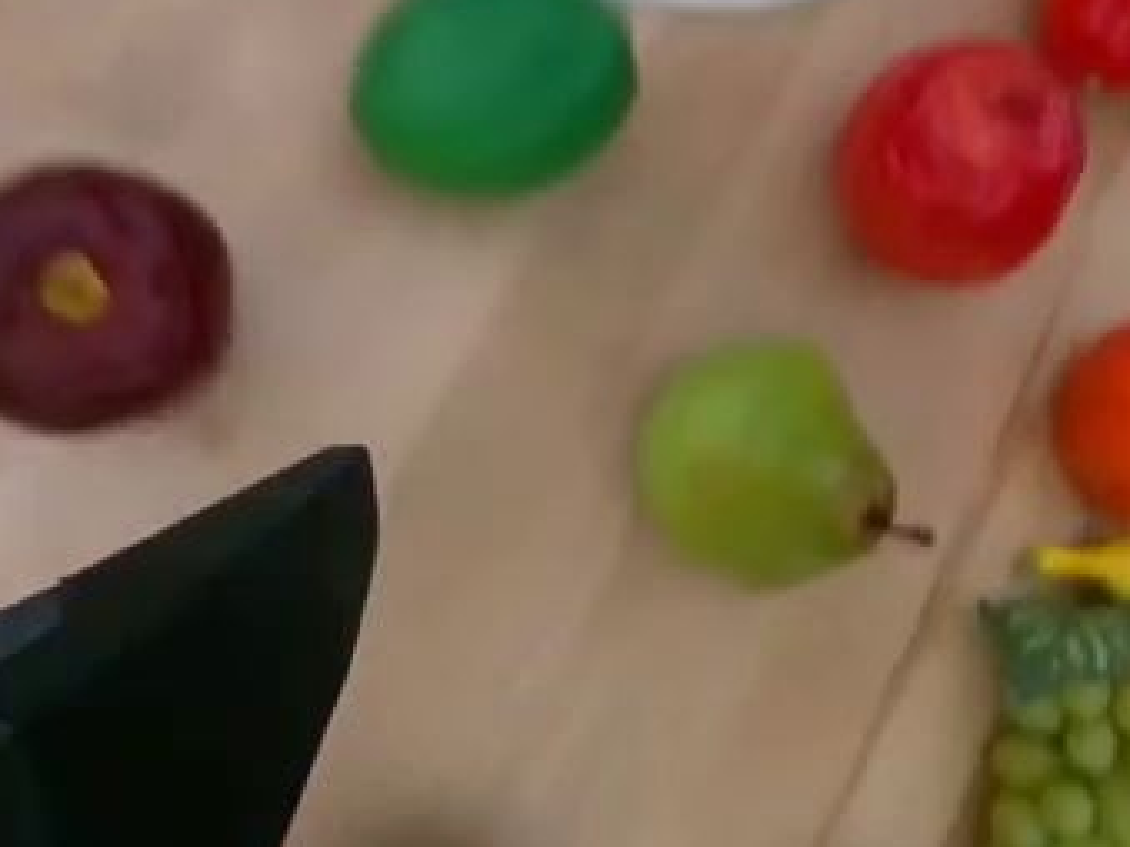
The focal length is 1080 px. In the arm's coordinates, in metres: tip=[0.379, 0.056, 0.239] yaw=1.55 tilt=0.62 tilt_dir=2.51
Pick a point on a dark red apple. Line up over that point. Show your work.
Dark red apple: pixel (78, 295)
Spot straight below the gripper: (402, 475)
Gap right in the picture ≈ -0.083 m
Gap up in the picture ≈ 0.040 m
Picture right, in the arm's axes = (cos(yaw), sin(yaw)) = (cos(1.55), sin(1.55)) = (0.021, 1.000)
Picture up, in the arm's axes = (-sin(yaw), cos(yaw)) = (-1.000, 0.021)
Move = gap right × picture right + gap up × picture up = -0.083 × (0.021, 1.000) + 0.040 × (-1.000, 0.021) = (-0.042, -0.082) m
Goal = tip + move = (0.379, 0.056) + (-0.042, -0.082) = (0.337, -0.026) m
Distance to move = √((-0.042)² + (-0.082)²) = 0.092 m
Lined up before the move (within 0.02 m)? 0.092 ≥ 0.02, so no
